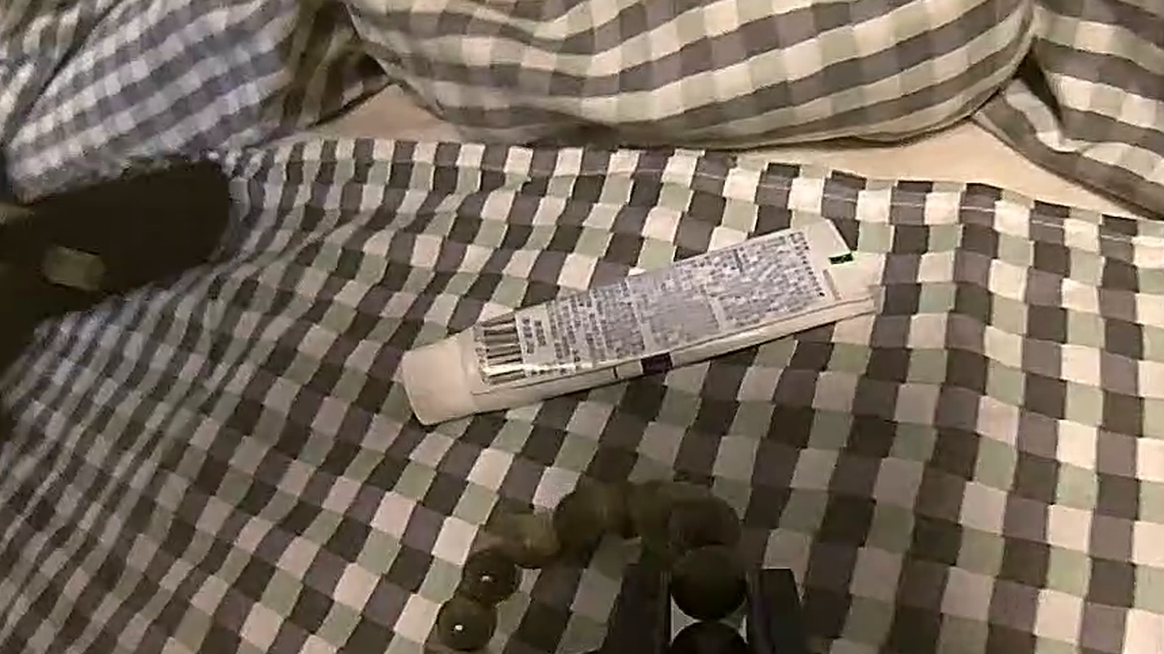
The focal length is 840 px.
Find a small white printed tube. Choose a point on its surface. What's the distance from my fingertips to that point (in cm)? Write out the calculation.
Where the fingertips would meet: at (713, 607), depth ≈ 12.9 cm
Small white printed tube: at (762, 289), depth ≈ 20.6 cm
Forward = object depth - fingertip depth = 20.6 - 12.9 = 7.7 cm
Right of the fingertips ≈ 1.3 cm
Down from the fingertips ≈ -5.8 cm
Distance = √(forward² + right² + down²) = √(7.7² + 1.3² + (-5.8)²) = 9.7 cm
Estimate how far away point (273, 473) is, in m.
0.202
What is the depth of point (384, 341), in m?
0.224
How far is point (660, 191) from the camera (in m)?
0.232
